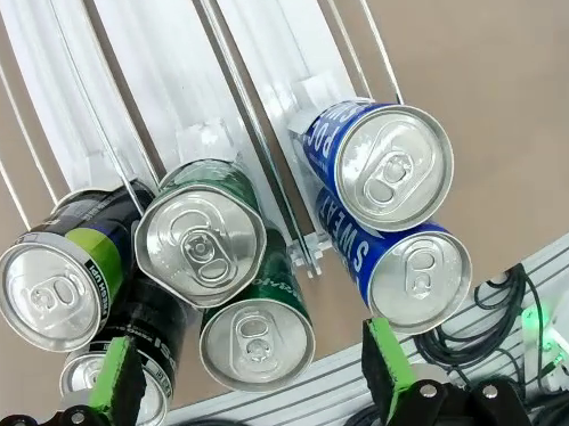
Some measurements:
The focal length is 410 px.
Query: Estimate how far from the lens the green can at 203,248 is. Reply in plain English.
Result: Somewhere near 0.16 m.
Query: Depth to the surface at 126,202, please. Reply in plain English.
Result: Looks like 0.22 m.
Query: How far from the camera would you say the surface at 420,155 is? Reply in plain English.
Result: The surface at 420,155 sits about 0.16 m away.
Query: Find the real distance, not the image one, between the surface at 167,367 and the green can at 203,248. Reply in plain English.
Result: roughly 0.07 m
